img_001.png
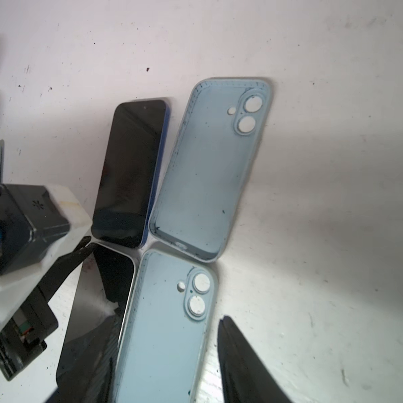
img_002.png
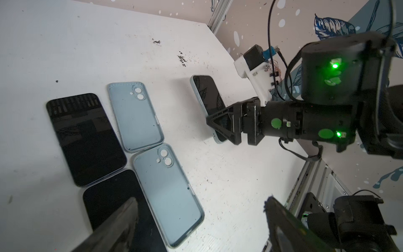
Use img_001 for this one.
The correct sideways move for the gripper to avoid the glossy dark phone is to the right.
